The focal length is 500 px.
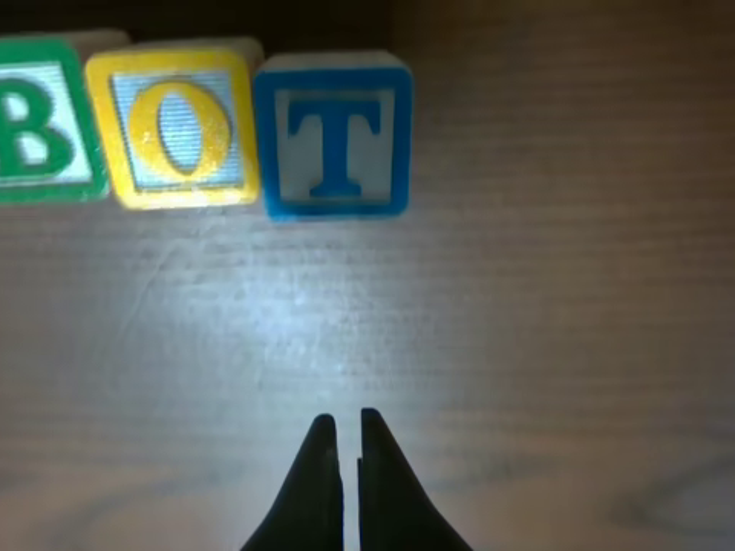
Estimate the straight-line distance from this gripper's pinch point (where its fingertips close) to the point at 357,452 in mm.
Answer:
90

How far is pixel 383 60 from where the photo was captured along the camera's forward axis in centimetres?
10.2

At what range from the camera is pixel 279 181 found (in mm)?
99

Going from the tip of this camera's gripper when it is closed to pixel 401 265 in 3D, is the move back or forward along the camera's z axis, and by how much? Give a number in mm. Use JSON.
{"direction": "forward", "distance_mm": 51}

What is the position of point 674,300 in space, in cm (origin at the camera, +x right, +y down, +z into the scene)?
(9.4, 0.8, 15.9)

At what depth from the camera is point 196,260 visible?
0.14 m

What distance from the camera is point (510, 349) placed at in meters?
0.16

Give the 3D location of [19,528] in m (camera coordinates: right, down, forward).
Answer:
(-0.140, 0.102, 0.189)

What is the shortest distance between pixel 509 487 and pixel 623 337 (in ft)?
0.24

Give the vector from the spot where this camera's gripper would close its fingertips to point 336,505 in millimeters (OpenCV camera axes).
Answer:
(2, -2, -26)

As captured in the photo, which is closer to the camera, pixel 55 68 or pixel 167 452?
pixel 55 68

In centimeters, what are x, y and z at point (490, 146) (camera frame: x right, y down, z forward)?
(3.2, -3.3, 13.1)

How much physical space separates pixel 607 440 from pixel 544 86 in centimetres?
13.0

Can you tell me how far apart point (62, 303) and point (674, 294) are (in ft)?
0.61

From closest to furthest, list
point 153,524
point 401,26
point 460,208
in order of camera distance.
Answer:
point 401,26
point 460,208
point 153,524

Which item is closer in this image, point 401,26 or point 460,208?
point 401,26

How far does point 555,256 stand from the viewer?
0.15 metres

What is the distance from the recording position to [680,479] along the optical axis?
200 mm

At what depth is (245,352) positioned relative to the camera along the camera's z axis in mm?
156

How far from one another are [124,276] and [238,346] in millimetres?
40

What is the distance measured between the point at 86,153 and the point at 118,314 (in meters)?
0.07

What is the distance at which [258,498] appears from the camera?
0.621 feet

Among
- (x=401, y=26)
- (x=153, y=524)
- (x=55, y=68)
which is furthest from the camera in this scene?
(x=153, y=524)

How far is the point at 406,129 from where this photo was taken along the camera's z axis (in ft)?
0.32

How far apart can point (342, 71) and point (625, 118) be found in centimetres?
8.1

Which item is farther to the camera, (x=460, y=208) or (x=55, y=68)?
(x=460, y=208)

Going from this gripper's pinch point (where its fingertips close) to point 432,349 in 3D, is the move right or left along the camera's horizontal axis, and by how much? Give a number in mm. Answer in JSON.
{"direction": "right", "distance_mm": 27}
